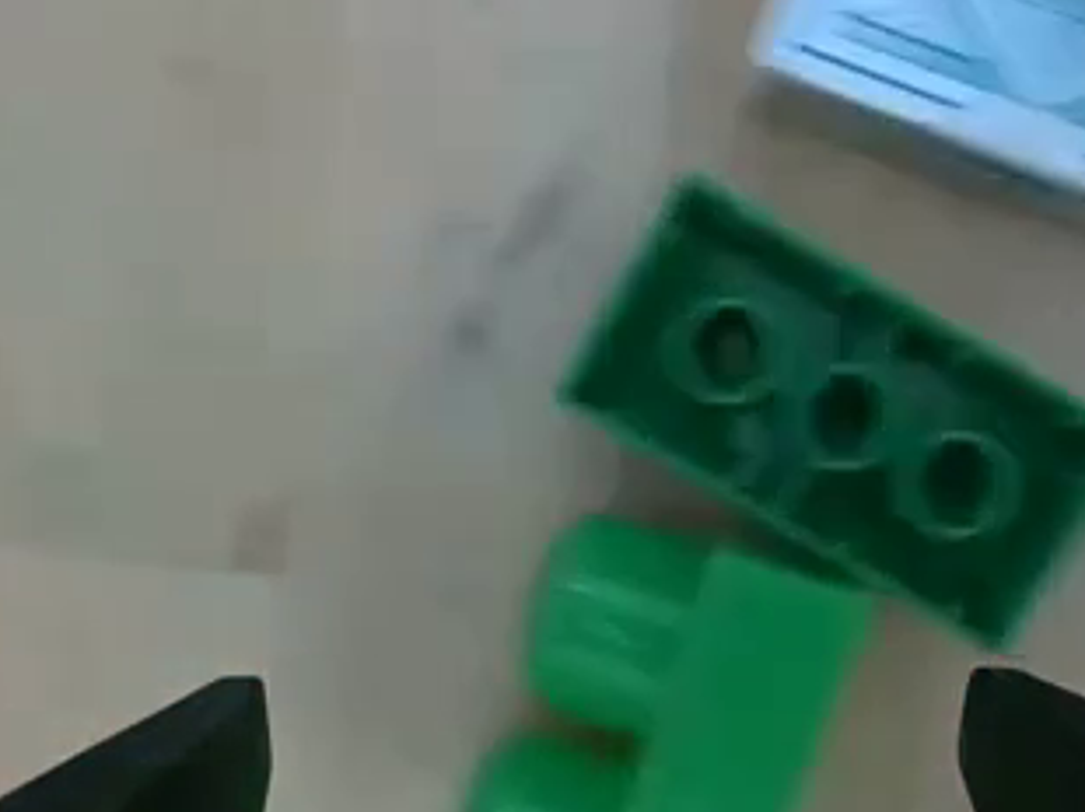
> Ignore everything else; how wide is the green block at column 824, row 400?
3.0cm
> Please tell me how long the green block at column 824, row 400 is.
6.2cm
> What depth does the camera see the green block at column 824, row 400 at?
13.7cm
